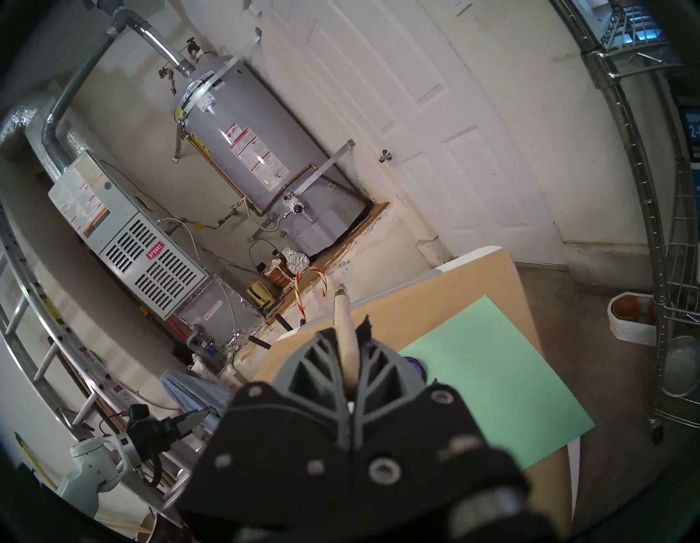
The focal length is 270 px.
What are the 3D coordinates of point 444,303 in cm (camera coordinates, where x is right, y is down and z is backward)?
(15.2, 6.1, -40.7)

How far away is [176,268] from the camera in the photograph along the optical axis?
138.6cm

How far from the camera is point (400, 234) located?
1.856 meters

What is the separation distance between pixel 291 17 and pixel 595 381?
2001mm

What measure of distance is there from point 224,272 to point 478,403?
204.2 cm

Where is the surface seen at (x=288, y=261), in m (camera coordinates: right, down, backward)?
(-0.431, -0.025, -1.931)

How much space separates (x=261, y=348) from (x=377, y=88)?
153.7cm

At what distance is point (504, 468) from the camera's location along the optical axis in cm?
4.8

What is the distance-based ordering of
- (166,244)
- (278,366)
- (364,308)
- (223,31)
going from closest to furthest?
(364,308) < (278,366) < (166,244) < (223,31)

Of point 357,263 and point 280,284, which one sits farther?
point 280,284

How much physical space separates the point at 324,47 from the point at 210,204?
4.676ft

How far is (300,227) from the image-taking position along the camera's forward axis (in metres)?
1.802

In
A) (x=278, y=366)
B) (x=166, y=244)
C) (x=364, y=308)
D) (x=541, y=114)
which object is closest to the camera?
(x=364, y=308)

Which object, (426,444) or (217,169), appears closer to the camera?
(426,444)

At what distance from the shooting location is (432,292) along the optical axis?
447 millimetres

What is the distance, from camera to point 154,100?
1.801 m

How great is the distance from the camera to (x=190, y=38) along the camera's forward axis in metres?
1.628

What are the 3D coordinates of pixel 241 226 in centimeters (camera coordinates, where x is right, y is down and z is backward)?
(-87.0, -31.7, -215.9)

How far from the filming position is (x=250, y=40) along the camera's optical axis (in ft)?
4.764

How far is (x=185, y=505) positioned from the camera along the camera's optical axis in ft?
0.134

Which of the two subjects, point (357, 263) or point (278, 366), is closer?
point (278, 366)

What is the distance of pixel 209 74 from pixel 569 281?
2.258 metres

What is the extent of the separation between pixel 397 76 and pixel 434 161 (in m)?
0.426
